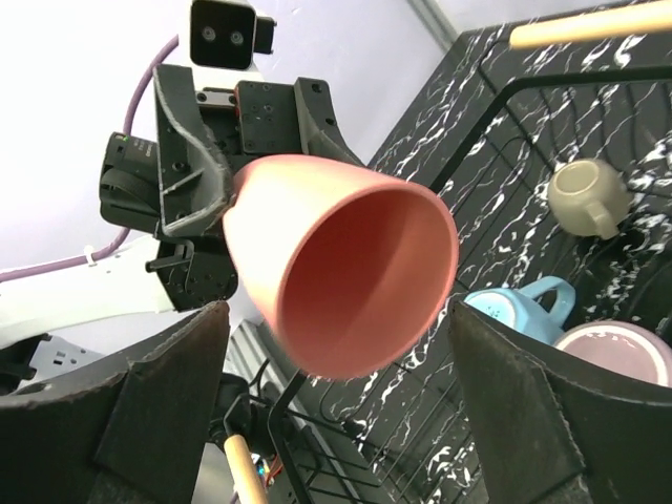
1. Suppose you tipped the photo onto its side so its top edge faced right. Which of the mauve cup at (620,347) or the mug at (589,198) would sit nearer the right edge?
the mug
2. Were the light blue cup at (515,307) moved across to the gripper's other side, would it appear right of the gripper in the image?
no
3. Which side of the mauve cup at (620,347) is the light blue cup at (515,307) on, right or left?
left
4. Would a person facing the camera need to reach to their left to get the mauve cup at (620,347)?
yes
